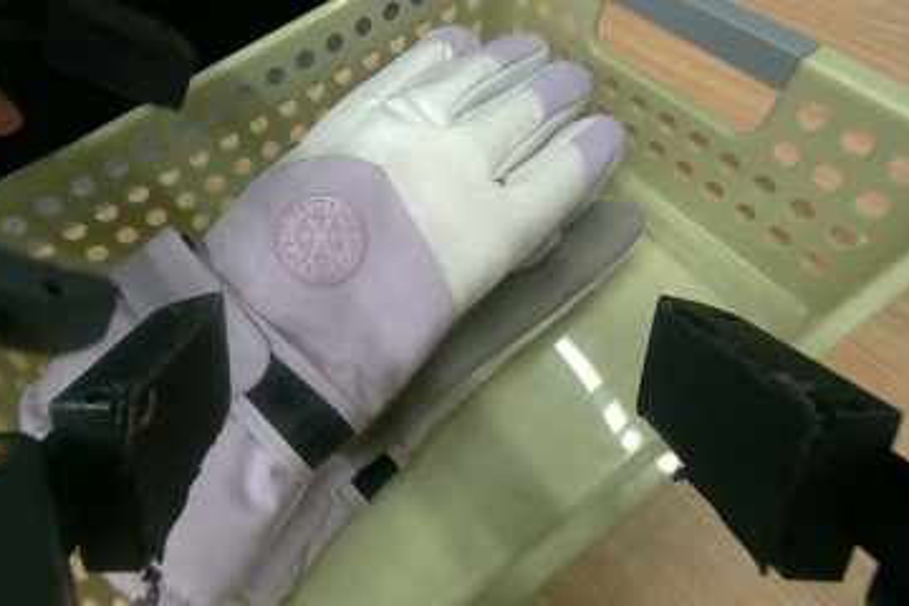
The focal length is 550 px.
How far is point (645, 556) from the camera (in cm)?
18.2
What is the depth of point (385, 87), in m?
0.214
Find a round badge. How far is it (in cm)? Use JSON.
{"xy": [319, 225], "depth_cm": 17.8}
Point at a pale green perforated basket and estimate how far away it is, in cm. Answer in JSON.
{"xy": [781, 238], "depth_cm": 20.9}
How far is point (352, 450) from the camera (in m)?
0.183
